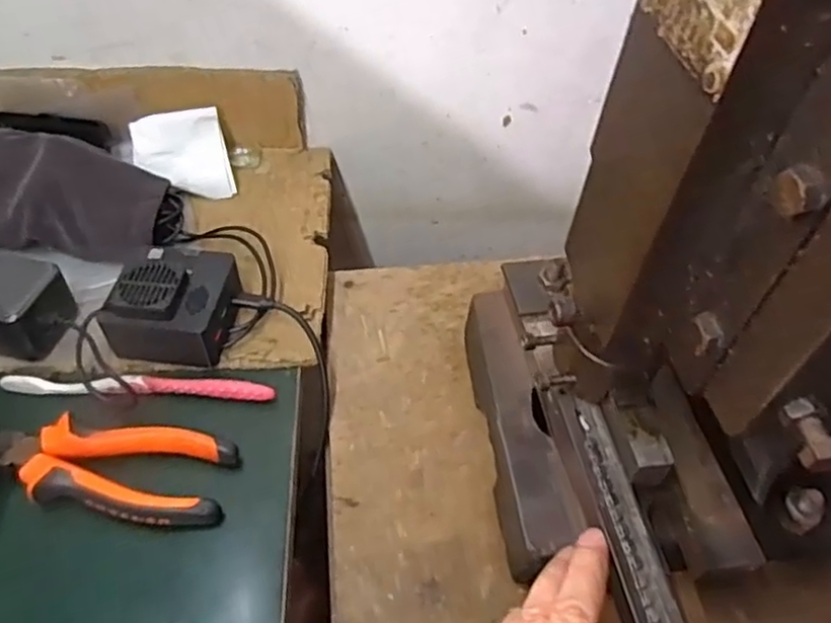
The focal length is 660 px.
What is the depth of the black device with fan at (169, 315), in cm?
46.7
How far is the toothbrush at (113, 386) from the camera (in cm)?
44.5
